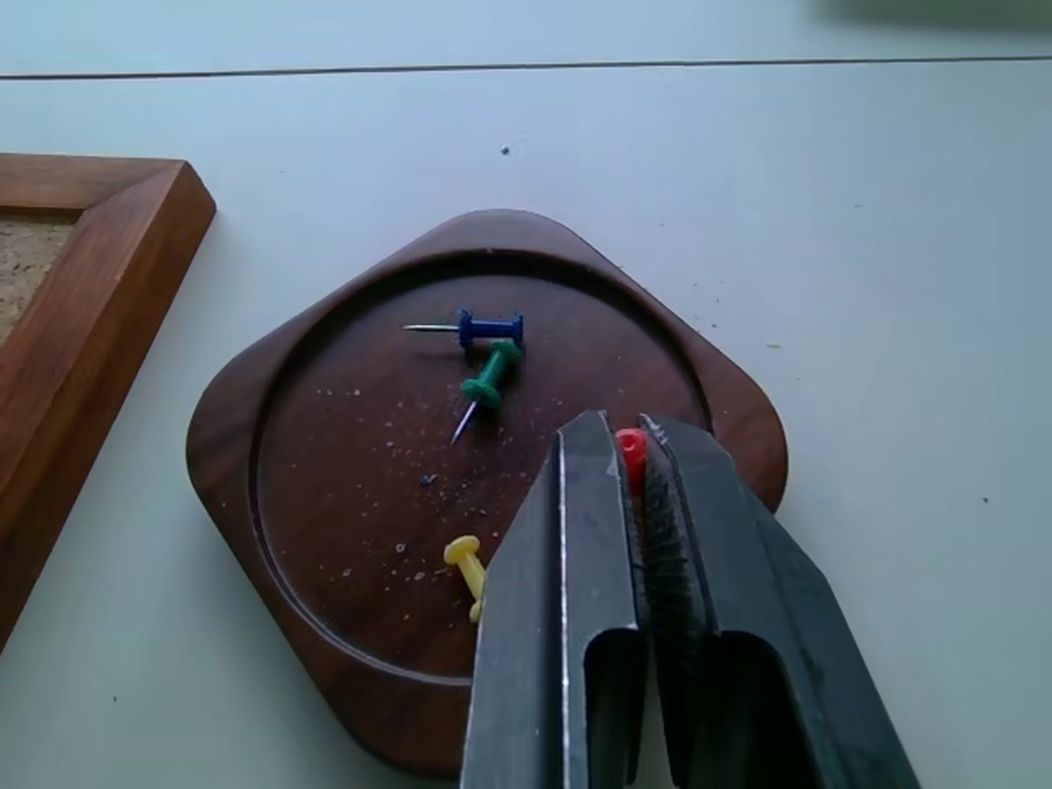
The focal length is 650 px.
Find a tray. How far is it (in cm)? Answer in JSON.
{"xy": [319, 428], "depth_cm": 12.8}
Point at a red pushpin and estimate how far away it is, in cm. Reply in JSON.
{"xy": [633, 439], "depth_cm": 9.5}
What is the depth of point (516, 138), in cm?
17.5
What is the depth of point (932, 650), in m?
0.103
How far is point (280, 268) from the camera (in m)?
0.155
